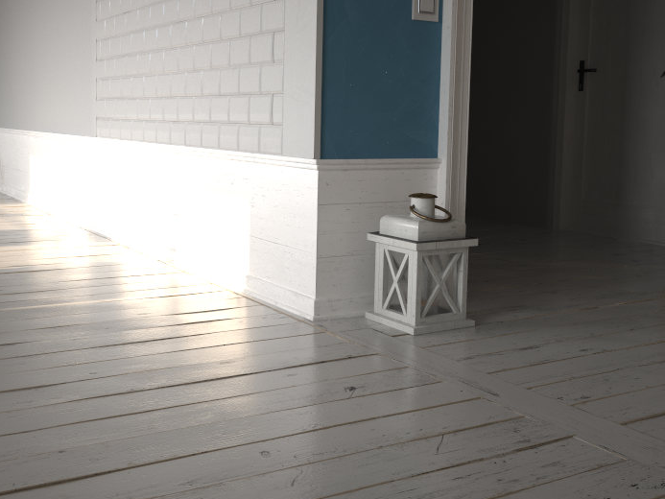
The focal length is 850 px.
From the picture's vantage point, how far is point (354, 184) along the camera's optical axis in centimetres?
318

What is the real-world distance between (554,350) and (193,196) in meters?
1.95

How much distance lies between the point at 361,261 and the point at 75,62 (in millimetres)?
3287

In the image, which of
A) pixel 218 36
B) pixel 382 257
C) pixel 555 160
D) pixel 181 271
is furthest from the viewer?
pixel 555 160

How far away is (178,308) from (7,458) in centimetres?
146

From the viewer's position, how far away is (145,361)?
258cm

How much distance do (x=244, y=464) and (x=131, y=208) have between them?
3.18m

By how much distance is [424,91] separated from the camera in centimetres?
330

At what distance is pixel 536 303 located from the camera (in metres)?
3.55

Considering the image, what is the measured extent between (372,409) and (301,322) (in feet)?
3.06

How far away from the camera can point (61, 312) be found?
3170mm

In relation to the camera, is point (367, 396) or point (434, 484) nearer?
point (434, 484)

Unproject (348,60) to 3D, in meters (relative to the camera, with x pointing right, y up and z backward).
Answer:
(0.06, 0.69, -3.09)

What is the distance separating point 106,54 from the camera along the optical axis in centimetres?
498

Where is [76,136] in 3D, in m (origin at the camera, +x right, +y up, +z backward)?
(-1.71, 0.75, -5.59)

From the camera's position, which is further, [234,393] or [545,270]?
[545,270]

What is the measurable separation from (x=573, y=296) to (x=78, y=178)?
11.3 feet

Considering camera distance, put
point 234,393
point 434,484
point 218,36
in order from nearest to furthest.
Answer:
point 434,484 < point 234,393 < point 218,36

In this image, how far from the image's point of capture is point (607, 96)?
223 inches

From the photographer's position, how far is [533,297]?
3.68 meters

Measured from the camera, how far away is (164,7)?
4.18m

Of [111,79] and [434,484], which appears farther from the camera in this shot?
[111,79]

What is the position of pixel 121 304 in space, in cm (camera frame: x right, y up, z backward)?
(-83, -22, -332)
